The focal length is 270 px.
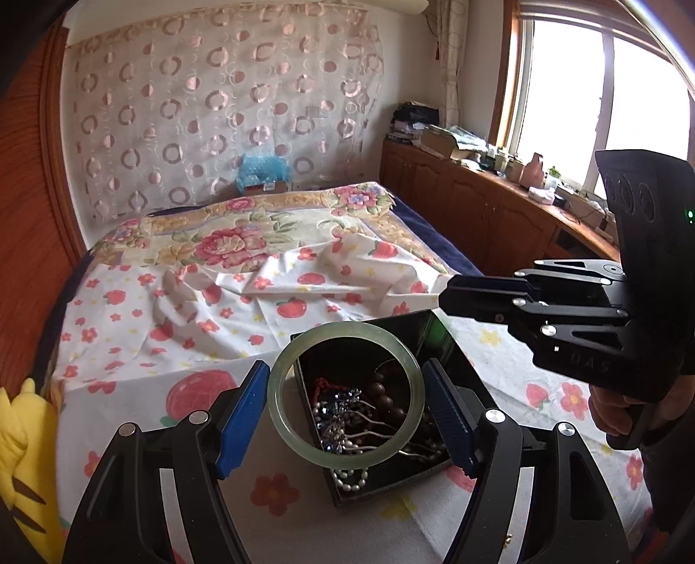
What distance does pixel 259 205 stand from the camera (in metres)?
1.121

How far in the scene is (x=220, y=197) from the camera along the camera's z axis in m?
1.678

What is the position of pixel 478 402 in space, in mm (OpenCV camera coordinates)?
(47, 39, 83)

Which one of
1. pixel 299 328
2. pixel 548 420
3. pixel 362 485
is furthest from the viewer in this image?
pixel 299 328

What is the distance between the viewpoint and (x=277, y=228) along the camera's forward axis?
1.004 meters

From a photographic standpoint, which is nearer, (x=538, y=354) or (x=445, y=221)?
(x=538, y=354)

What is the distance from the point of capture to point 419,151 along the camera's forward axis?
1621mm

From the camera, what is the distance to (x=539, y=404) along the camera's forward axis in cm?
21.7

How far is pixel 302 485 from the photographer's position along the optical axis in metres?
0.159

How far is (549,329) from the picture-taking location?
3.62 inches

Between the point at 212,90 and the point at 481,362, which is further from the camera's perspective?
the point at 212,90

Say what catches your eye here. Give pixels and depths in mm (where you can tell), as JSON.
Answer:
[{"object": "cluttered wooden cabinet", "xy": [500, 208], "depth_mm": 1200}, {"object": "pale green jade bangle", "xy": [278, 393]}, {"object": "yellow plush toy", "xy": [21, 434]}, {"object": "black jewelry box", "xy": [382, 485]}, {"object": "white strawberry-print cloth", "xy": [194, 390], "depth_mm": 206}]

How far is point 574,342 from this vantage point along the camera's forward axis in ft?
0.261

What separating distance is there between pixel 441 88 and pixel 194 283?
6.963 ft

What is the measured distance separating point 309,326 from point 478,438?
1.871 feet

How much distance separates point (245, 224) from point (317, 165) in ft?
3.523

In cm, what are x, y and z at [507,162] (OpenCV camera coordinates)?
(104.0, -85.9, 134.8)

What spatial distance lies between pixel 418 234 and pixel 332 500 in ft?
3.424
